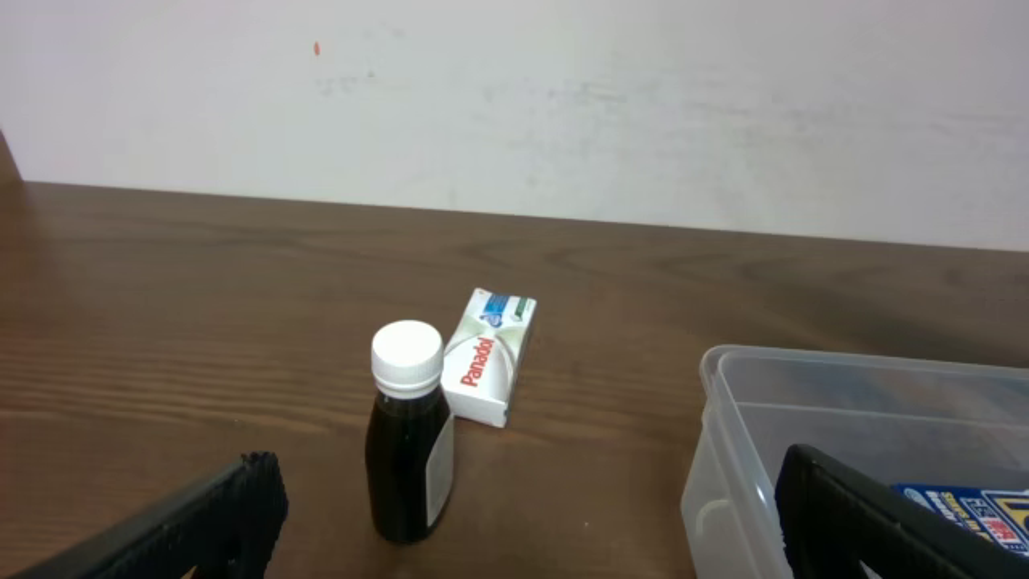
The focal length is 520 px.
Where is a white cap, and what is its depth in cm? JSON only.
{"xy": [405, 343], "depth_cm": 21.8}
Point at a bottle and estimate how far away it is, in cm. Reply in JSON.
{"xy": [409, 441], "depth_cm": 22.3}
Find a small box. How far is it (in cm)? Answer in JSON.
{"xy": [484, 353], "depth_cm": 34.7}
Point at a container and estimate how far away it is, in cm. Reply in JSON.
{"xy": [920, 420], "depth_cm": 26.6}
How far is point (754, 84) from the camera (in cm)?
53.4
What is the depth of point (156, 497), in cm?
27.1
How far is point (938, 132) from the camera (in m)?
0.56
